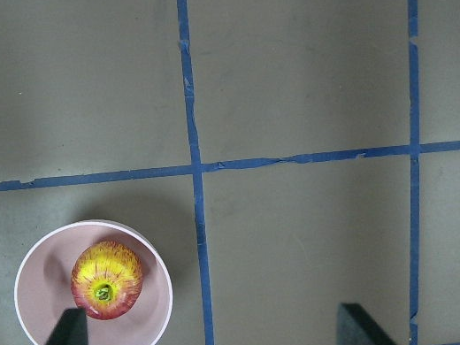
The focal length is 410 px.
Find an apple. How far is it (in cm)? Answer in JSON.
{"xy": [107, 278], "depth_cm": 38.6}
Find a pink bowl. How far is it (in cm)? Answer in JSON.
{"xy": [118, 340], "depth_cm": 43.2}
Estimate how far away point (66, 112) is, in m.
0.429
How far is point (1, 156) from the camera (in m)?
0.435
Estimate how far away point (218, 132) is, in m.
0.434
